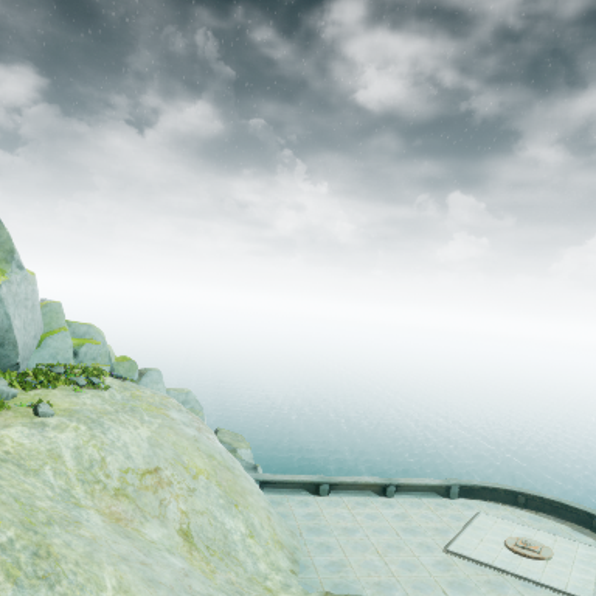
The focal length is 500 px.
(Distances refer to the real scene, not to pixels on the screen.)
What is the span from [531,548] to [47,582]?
64.1 feet

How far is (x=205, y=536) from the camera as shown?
52.1 feet

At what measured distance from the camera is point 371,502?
81.9ft

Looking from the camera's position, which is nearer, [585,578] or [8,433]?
[8,433]

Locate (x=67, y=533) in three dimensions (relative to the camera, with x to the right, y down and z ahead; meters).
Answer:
(-5.23, 5.38, 10.80)

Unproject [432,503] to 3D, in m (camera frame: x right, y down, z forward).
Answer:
(7.16, 11.08, 25.50)

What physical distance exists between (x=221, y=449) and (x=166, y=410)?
9.72 ft

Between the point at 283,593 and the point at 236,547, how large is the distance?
220 centimetres

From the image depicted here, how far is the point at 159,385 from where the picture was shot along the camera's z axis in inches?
1128

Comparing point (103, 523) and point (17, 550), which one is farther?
point (103, 523)

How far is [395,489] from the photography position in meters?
25.8

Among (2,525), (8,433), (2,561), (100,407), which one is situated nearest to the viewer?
(2,561)

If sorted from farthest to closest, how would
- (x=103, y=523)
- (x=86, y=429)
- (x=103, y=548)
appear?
(x=86, y=429) > (x=103, y=523) > (x=103, y=548)

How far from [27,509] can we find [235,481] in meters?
9.91

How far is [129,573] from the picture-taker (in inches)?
431

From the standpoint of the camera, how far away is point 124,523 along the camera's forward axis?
13534mm

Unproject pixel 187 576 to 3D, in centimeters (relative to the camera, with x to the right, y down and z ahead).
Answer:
(-301, 760, 1278)

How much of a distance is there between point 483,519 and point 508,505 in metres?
3.43

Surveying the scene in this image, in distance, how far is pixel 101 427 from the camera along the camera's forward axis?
16.5 meters

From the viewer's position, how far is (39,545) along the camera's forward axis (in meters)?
9.63

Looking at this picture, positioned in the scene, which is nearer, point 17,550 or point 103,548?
point 17,550

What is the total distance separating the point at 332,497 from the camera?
82.4ft

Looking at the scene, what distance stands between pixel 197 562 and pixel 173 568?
178 centimetres
